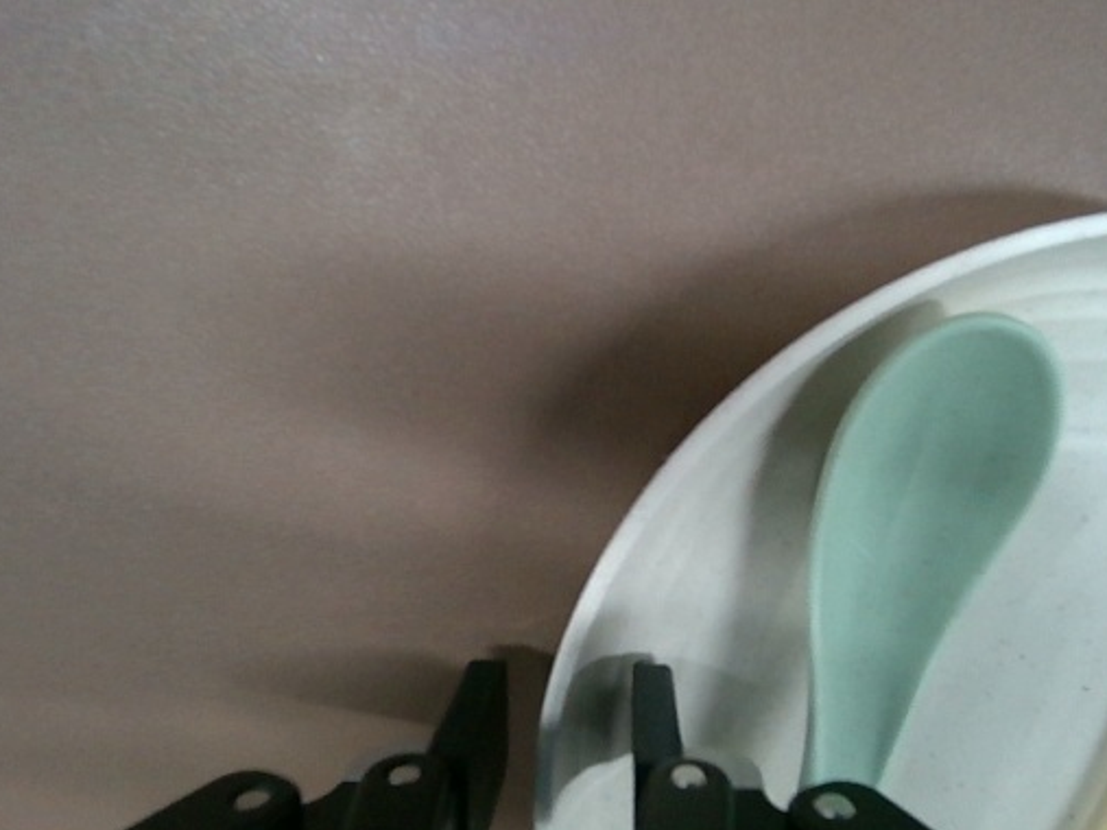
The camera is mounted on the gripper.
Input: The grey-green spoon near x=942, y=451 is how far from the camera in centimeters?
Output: 14.5
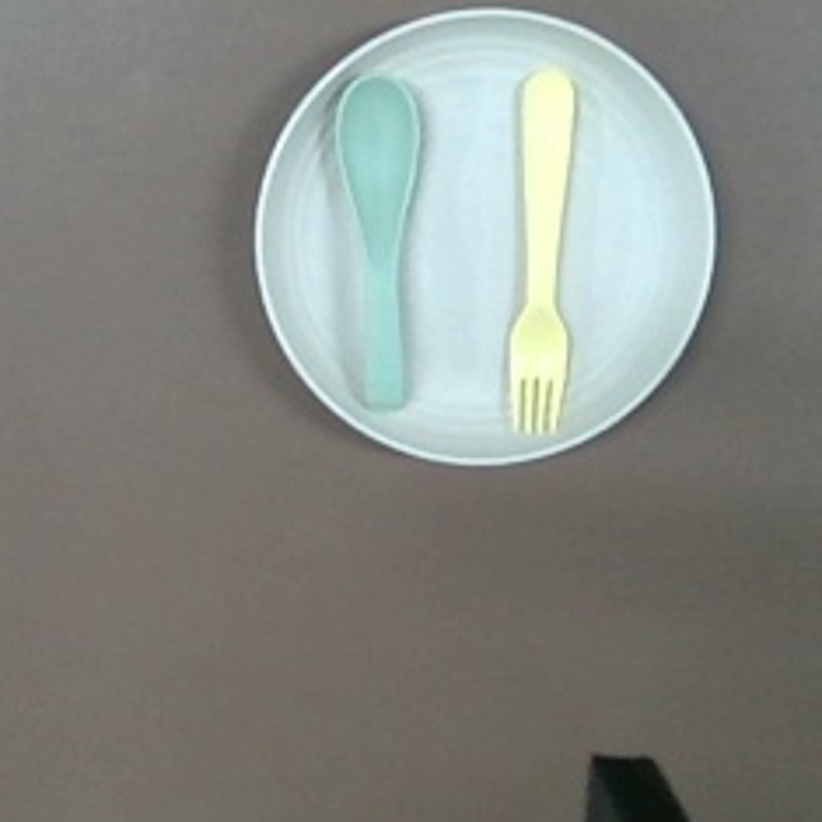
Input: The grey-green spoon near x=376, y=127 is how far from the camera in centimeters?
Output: 59.7
